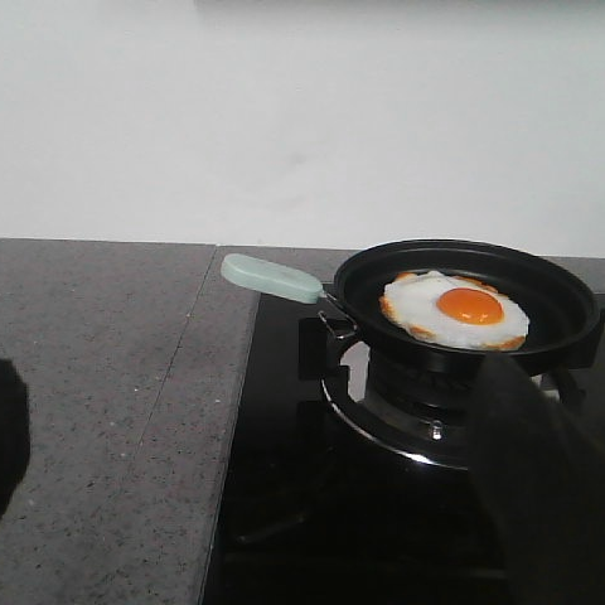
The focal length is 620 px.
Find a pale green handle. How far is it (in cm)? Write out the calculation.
Pixel: (253, 274)
Edge pixels: (222, 265), (322, 292)
Size in the image = sqrt((322 - 222)^2 + (292 - 265)^2) = 104 px
Real size: about 6.4 cm
Depth = focal length * real size / size in the image = 620 * 6.4 / 104 = 38.2 cm
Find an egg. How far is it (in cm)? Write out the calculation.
Pixel: (455, 311)
Edge pixels: (381, 296), (527, 326)
Size in the image = sqrt((527 - 381)^2 + (326 - 296)^2) = 149 px
Real size: about 9.5 cm
Depth = focal length * real size / size in the image = 620 * 9.5 / 149 = 39.5 cm
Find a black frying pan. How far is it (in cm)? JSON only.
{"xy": [561, 308], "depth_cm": 42.3}
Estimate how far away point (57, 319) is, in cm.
55.6
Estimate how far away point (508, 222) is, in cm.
68.2
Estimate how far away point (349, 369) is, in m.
0.45
